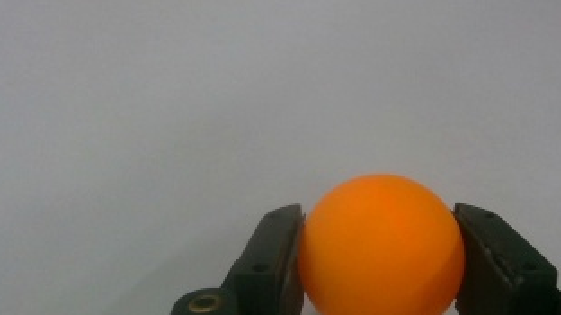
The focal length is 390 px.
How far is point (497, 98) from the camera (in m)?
0.211
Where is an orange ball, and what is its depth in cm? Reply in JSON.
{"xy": [380, 254], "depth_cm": 7.0}
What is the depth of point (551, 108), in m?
0.212
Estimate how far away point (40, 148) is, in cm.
15.6
